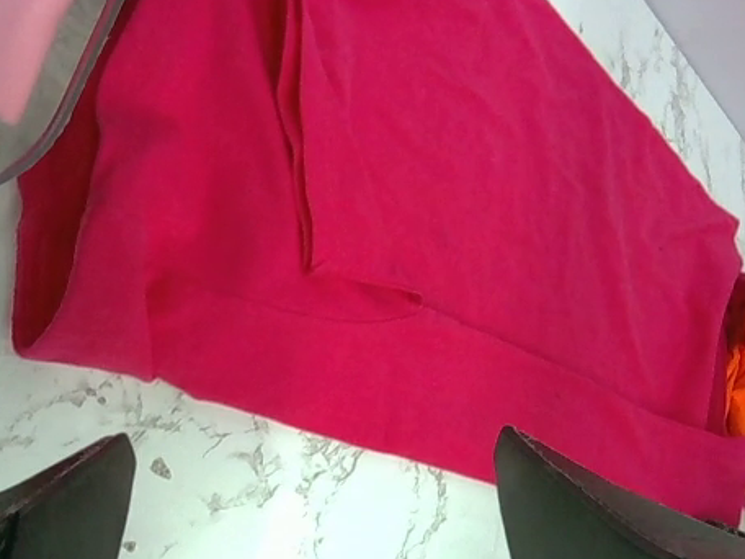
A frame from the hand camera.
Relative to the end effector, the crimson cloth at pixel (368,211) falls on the right.
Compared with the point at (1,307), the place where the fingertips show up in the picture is lower.
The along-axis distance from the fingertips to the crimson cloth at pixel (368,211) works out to 20 cm.
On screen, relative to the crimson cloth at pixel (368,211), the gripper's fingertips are lower.
